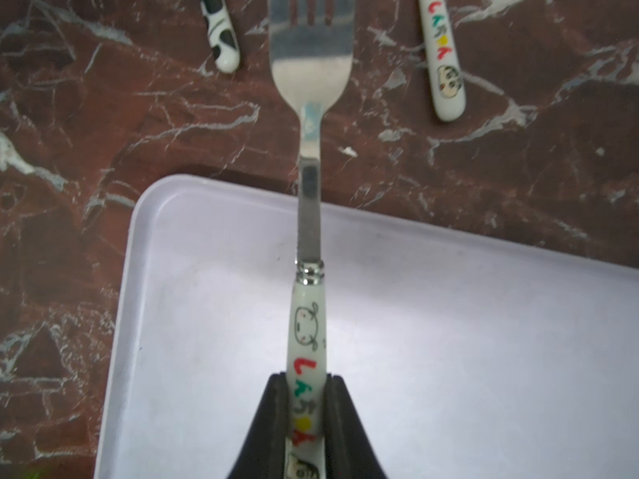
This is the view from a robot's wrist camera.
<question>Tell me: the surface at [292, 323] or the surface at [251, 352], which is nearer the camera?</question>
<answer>the surface at [292, 323]</answer>
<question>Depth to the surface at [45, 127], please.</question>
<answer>about 18.1 centimeters</answer>
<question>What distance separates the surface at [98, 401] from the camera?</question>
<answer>about 19.1 centimeters</answer>
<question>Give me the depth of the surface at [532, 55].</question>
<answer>about 16.3 centimeters</answer>
